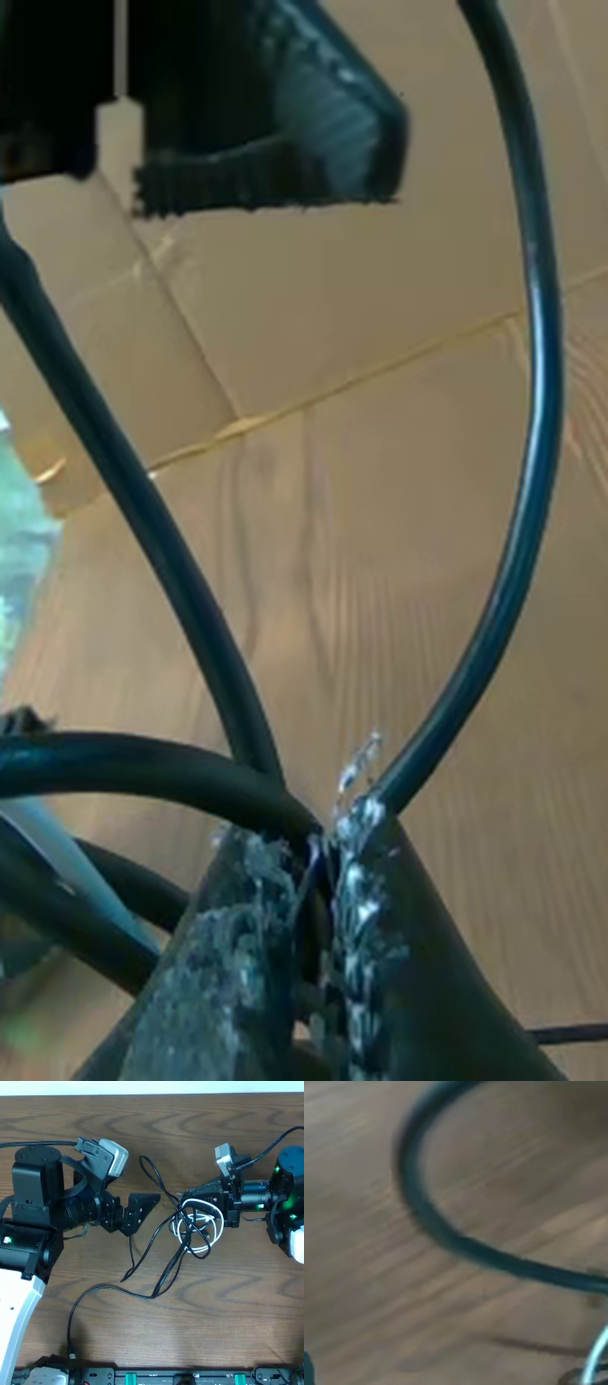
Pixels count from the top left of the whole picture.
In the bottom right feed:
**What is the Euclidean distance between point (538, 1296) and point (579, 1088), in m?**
~0.174 m

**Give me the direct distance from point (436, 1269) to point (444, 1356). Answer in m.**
~0.054 m

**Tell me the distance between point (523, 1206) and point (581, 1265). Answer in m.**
~0.055 m

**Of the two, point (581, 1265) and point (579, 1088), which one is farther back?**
Point (579, 1088)

